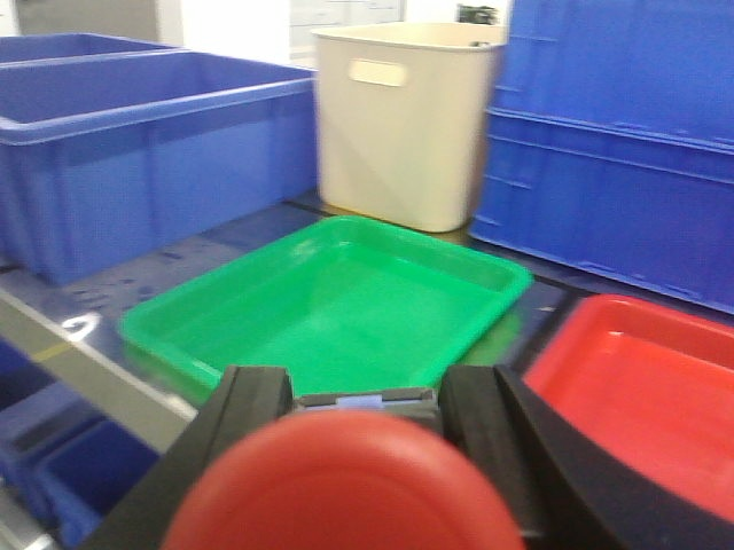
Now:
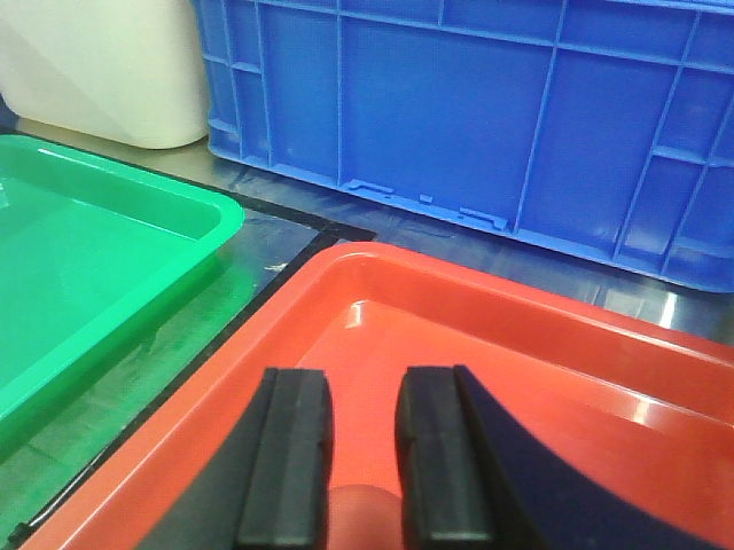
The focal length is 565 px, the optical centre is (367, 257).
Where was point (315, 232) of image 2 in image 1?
[563, 291]
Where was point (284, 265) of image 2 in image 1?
[554, 308]
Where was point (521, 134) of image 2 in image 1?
[717, 239]
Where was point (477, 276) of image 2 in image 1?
[699, 321]
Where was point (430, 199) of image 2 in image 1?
[642, 277]
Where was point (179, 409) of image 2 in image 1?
[554, 364]
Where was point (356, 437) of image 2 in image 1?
[640, 398]
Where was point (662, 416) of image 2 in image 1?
out of view
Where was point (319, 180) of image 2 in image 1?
[556, 259]
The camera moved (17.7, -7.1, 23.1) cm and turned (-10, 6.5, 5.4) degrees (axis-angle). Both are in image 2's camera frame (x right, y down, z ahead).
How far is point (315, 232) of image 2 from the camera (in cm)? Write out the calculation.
Same point in image 1: (563, 291)
Lens distortion: small
Corrected for the turn = (563, 291) rotated by (10, -6.5, -5.4) degrees = (492, 177)
Disparity in x = 492 - 315 = 177 px
Pixels from centre = 492 - 367 = 125 px
Depth = (focal length · move right - pixels from centre · move ahead) / disparity = (565 · 17.7 - 125 · 23.1) / 177 = (10000.5 - 2887.5) / 177 = 7113 / 177 = 40.2 cm
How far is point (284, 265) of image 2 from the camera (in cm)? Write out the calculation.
Same point in image 1: (554, 308)
Lens distortion: small
Corrected for the turn = (554, 308) rotated by (10, -6.5, -5.4) degrees = (485, 195)
Disparity in x = 485 - 284 = 201 px
Pixels from centre = 485 - 367 = 118 px
Depth = (focal length · move right - pixels from centre · move ahead) / disparity = (565 · 17.7 - 118 · 23.1) / 201 = (10000.5 - 2725.8) / 201 = 7274.7 / 201 = 36.2 cm
